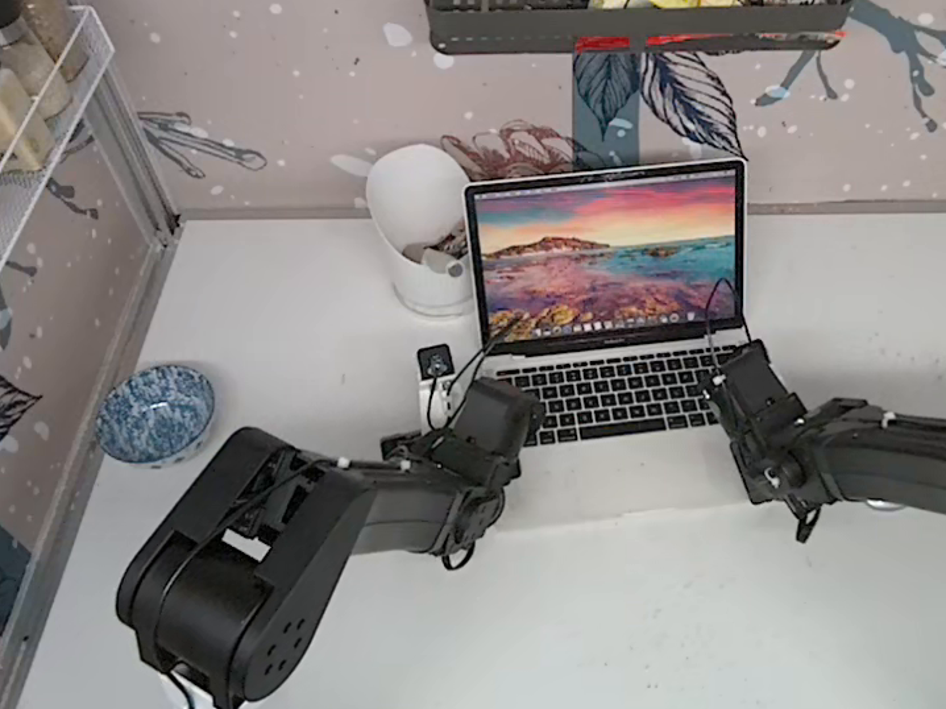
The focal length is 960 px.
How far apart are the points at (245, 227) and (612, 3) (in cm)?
61.4
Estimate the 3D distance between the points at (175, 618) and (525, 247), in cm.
59.8
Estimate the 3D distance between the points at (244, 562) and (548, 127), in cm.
78.1
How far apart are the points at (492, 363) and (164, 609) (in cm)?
58.6
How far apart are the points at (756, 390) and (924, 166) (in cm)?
59.2
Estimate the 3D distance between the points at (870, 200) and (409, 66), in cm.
62.7
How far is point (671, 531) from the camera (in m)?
0.957
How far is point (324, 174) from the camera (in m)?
1.241
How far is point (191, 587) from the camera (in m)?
0.505
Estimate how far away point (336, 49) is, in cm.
110.1
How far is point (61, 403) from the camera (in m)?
1.102
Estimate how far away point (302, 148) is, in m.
1.214
